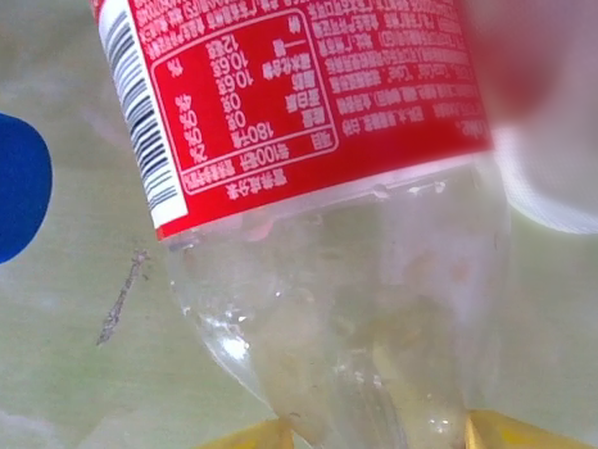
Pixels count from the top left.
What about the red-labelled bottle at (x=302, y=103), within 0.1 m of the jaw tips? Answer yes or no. yes
